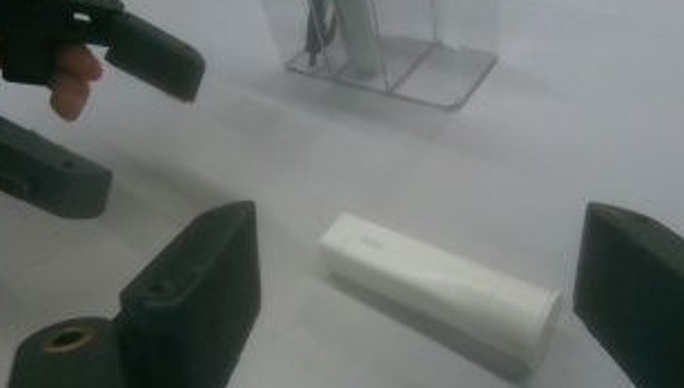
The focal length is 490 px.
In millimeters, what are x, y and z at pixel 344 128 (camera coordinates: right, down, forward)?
(2, -36, 267)

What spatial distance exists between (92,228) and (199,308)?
0.211 metres

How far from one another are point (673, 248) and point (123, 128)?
306 mm

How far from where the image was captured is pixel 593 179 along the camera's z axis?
0.207 meters

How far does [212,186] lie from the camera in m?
0.256

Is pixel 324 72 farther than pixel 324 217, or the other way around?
pixel 324 72

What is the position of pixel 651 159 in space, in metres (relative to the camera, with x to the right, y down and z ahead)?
(0.139, -0.016, 0.207)

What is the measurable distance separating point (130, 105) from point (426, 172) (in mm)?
208

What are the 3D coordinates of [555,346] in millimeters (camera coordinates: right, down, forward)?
(74, 53, 161)

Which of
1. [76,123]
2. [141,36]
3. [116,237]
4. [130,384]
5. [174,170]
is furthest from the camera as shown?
[76,123]

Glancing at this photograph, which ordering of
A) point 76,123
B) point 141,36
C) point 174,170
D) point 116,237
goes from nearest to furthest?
1. point 141,36
2. point 116,237
3. point 174,170
4. point 76,123

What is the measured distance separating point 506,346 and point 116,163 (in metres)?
0.236

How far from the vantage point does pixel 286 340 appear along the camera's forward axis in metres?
0.185

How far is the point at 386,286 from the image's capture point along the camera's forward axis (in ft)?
0.577

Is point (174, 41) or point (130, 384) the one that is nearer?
point (130, 384)

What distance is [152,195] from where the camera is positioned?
0.260m

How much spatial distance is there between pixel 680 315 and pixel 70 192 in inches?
6.14

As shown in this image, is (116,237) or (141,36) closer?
(141,36)

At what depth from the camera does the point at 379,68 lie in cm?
26.7

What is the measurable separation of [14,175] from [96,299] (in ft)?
0.291

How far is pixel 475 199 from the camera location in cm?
21.3

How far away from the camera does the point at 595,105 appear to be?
23.8 centimetres

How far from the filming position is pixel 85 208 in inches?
6.11
